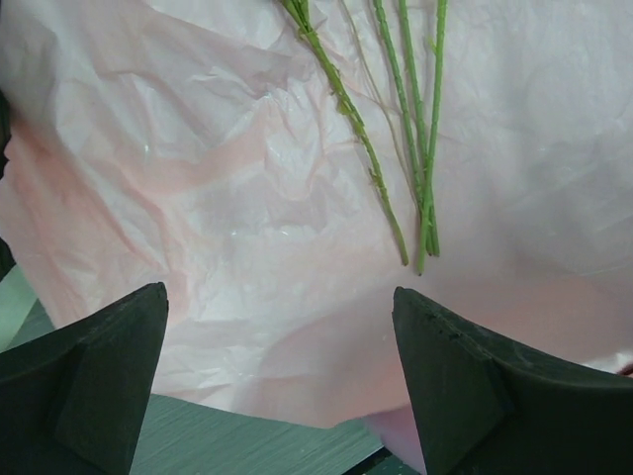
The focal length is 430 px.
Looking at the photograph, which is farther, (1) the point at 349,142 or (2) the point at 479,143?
(2) the point at 479,143

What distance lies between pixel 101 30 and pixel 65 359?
0.214 m

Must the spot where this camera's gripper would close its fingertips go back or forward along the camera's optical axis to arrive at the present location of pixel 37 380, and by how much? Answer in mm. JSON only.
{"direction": "back", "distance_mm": 81}

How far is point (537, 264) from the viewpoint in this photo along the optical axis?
17.04 inches

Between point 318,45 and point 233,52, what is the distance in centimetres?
6.0

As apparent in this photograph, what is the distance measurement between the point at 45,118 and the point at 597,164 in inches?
18.71

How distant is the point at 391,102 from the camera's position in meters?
0.333

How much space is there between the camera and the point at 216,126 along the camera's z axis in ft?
0.834

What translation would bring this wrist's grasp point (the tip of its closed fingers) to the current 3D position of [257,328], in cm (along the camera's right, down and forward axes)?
(-3.3, 5.2, 18.4)

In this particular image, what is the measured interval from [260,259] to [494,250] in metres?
0.224

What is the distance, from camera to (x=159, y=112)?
23.4cm

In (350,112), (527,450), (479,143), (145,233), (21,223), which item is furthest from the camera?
(479,143)

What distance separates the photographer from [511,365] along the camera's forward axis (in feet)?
0.259

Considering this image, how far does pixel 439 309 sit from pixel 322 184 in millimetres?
211

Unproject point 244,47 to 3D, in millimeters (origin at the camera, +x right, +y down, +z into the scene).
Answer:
(-48, -128, 283)

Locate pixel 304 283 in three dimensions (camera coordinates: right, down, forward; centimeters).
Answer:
(-1.1, 3.6, 34.0)

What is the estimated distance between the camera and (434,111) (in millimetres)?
347

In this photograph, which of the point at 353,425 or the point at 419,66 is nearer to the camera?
the point at 419,66

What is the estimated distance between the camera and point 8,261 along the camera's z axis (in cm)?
20.4

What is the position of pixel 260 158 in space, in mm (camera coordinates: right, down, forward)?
(-36, -51, 273)

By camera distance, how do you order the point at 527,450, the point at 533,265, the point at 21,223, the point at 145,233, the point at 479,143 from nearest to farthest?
the point at 527,450 < the point at 21,223 < the point at 145,233 < the point at 479,143 < the point at 533,265

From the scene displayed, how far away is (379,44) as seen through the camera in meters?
0.318

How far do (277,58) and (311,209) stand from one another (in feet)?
0.351

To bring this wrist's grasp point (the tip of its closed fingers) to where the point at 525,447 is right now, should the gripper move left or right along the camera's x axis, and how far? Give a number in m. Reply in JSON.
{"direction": "right", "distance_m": 0.047}

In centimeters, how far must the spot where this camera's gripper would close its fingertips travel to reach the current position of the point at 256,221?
15.9

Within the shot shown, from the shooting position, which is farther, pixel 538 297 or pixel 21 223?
pixel 538 297

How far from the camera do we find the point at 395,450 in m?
0.339
